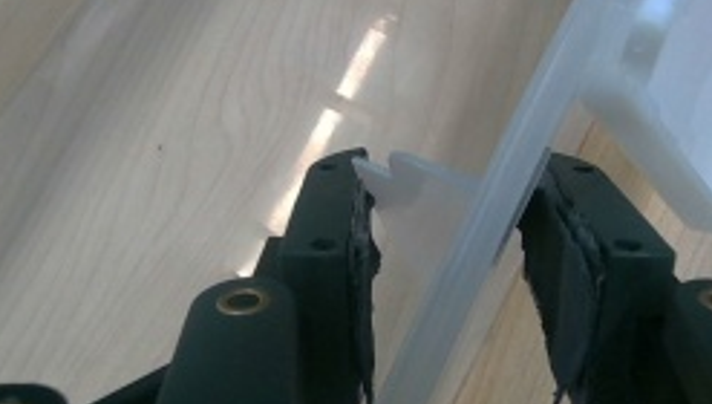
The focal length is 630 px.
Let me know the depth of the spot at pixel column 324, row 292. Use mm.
79 millimetres
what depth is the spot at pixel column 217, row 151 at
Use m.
0.197 metres
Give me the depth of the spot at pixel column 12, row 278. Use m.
0.195 metres
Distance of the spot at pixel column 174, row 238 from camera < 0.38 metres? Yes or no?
yes
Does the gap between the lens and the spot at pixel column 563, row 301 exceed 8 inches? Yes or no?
no
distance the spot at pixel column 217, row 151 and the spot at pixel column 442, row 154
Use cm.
6.9 centimetres
